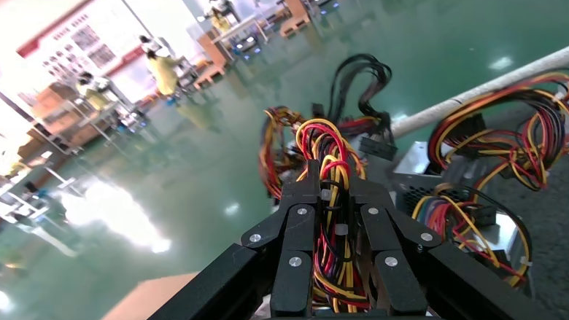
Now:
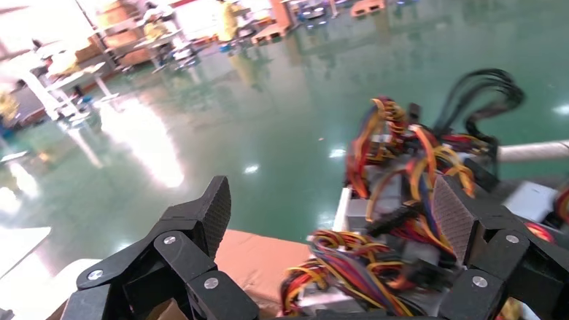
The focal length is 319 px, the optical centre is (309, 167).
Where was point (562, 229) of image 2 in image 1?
[441, 173]
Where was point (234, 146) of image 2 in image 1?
[204, 192]
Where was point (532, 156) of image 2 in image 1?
[432, 117]
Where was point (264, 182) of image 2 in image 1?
[242, 217]
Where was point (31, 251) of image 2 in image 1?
out of view
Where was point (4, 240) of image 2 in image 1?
out of view
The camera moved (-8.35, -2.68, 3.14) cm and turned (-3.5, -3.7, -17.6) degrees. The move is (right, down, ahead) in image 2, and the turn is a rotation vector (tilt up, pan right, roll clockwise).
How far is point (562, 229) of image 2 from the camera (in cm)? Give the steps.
In image 1: (441, 173)
Lens distortion: small
Corrected for the turn = (441, 173) rotated by (3.5, 3.7, 17.6) degrees = (460, 198)
Disparity in x = 460 - 562 = -102 px
Pixels from centre = 460 - 309 = 151 px
Depth = (focal length * move right - pixels from centre * move ahead) / disparity = (319 * (-8.35) - 151 * 3.14) / (-102) = (-2663.65 - 474.14) / (-102) = -3137.79 / (-102) = 30.8 cm
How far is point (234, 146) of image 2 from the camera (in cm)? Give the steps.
In image 1: (204, 192)
Lens distortion: small
Corrected for the turn = (204, 192) rotated by (3.5, 3.7, 17.6) degrees = (226, 143)
Disparity in x = 226 - 234 = -8 px, too small to triangulate
Estimated depth: about 319.7 cm
